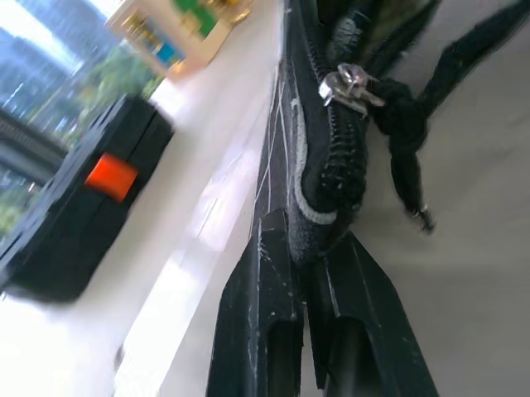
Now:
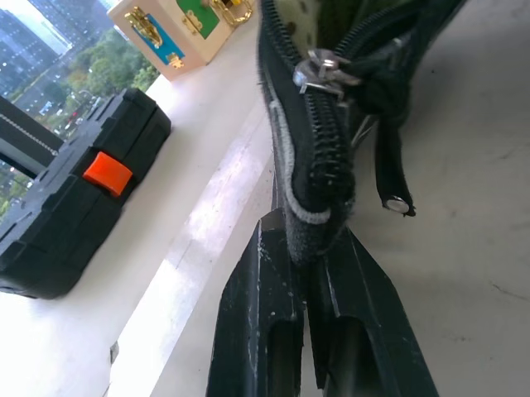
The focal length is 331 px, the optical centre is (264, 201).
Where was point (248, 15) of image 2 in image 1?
[246, 13]
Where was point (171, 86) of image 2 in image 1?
[174, 89]
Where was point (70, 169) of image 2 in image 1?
[74, 175]
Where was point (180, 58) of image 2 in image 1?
[181, 60]
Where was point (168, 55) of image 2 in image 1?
[169, 58]
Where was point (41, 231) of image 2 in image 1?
[47, 237]
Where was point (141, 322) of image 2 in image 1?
[144, 323]
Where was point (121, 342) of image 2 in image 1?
[125, 345]
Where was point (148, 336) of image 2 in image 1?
[151, 336]
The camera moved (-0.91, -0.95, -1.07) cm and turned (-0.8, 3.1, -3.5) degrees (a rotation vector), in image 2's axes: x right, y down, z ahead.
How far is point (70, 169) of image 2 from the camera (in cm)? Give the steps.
In image 1: (74, 175)
Lens distortion: small
Corrected for the turn = (74, 175) rotated by (0.8, -3.1, 3.5) degrees = (51, 157)
Shift in x = 51 - 70 = -19 px
Pixels from centre = 51 - 264 = -213 px
Depth = (focal length * move right - pixels from centre * move ahead) / shift = (331 * (-0.91) - (-213) * (-1.07)) / (-19) = (-301.21 - 227.91) / (-19) = -529.12 / (-19) = 27.8 cm
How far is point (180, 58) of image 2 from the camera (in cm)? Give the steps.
In image 1: (181, 60)
Lens distortion: small
Corrected for the turn = (181, 60) rotated by (0.8, -3.1, 3.5) degrees = (170, 47)
Shift in y = 47 - 58 = -11 px
Pixels from centre = 47 - 201 = -154 px
Depth = (focal length * move down - pixels from centre * move ahead) / shift = (331 * (-0.95) - (-154) * (-1.07)) / (-11) = (-314.45 - 164.78) / (-11) = -479.23 / (-11) = 43.6 cm
